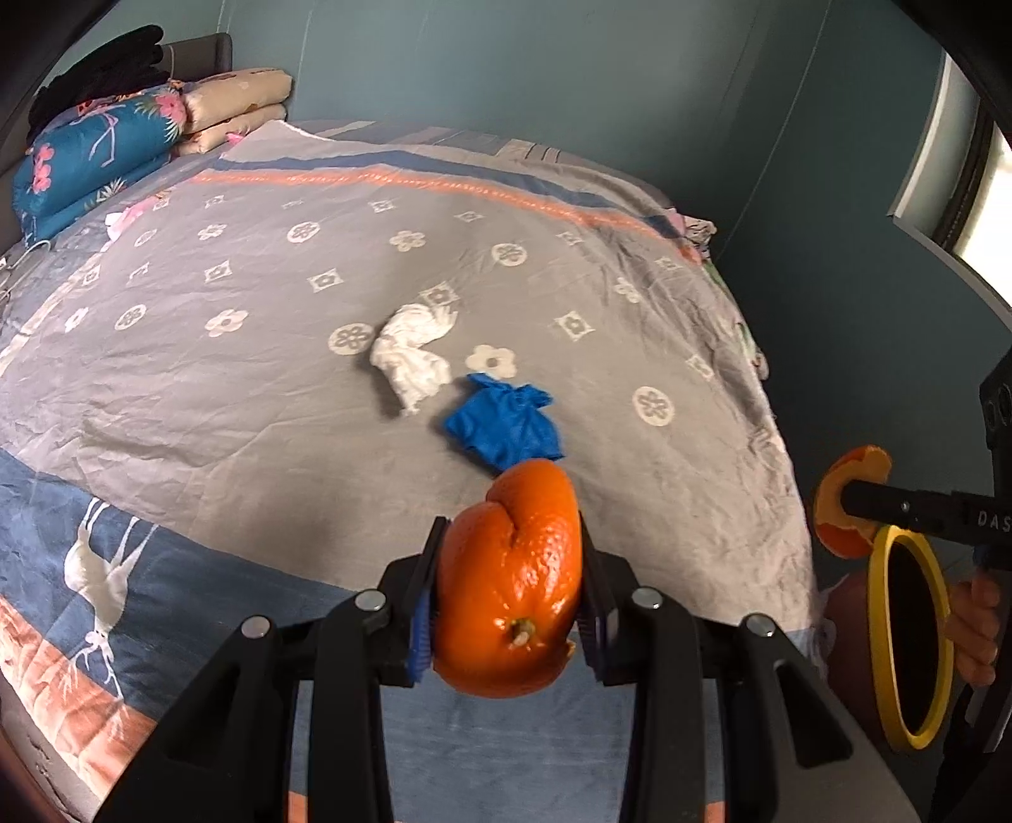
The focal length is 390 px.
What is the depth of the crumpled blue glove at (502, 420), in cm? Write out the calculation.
Actual span: about 7.7 cm
Opposite edges: (465, 402), (560, 450)
Apparent span = sqrt((560 - 465)^2 + (450 - 402)^2) = 106 px
Depth = focal length * actual span / apparent span = 390 * 7.7 / 106 = 28.3 cm
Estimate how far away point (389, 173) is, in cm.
56.8
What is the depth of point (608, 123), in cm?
110.7
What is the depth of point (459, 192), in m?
0.561
